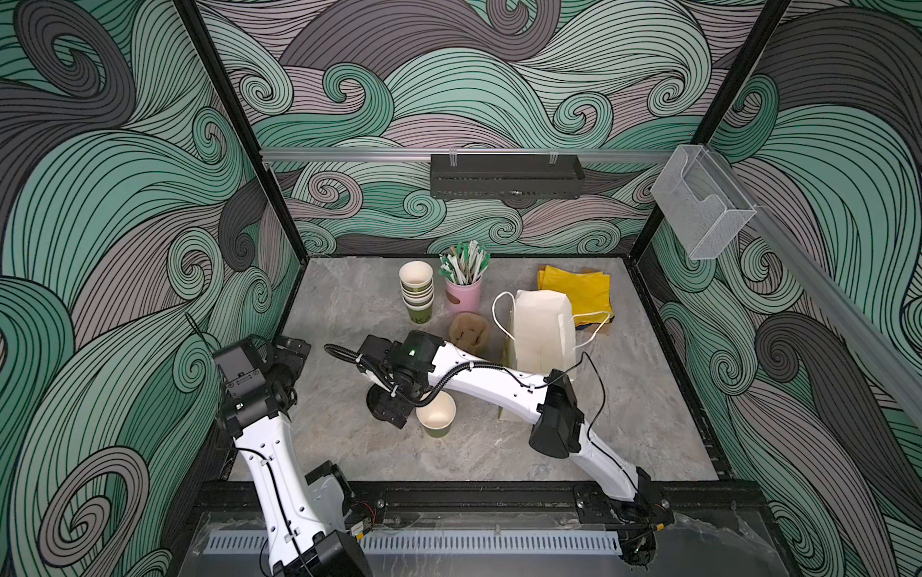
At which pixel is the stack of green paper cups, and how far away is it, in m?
(416, 277), 0.968 m
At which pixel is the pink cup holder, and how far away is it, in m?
(459, 298), 0.995 m
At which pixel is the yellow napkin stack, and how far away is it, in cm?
(590, 294), 106.6 cm
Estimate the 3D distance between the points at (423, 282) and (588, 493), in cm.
60.4
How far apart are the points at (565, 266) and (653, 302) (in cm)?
30.9
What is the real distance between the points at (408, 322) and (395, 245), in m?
0.319
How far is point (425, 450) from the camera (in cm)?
82.4
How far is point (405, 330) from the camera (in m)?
1.044
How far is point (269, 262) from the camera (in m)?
1.069
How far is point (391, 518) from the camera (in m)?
0.741
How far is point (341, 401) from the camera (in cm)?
90.1
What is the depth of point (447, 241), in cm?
122.0
